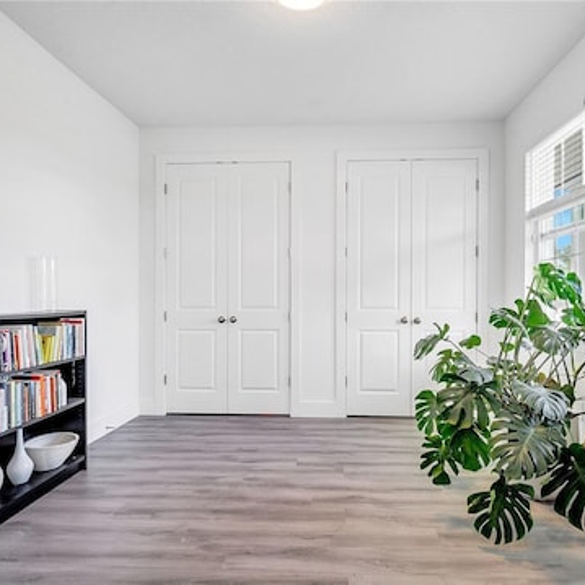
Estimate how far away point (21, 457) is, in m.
2.432
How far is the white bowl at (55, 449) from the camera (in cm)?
263.5
